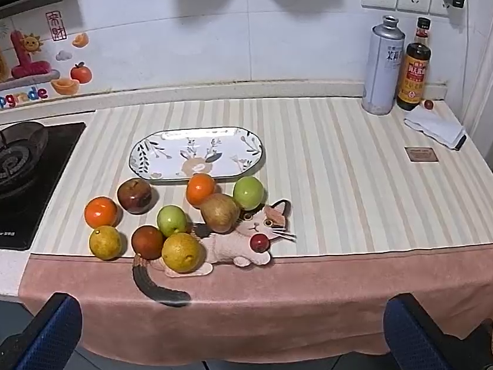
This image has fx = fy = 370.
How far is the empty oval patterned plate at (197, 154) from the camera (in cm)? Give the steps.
Real span ≈ 28.7 cm
Edge pixels: (127, 159), (265, 151)
Span in pixels = √((265 - 127)² + (159 - 151)²) = 138 px
Depth = focal length · real span / span in pixels = 370 · 28.7 / 138 = 76.9 cm
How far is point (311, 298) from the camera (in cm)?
53.4
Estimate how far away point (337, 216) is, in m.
0.640
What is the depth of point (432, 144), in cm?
76.2
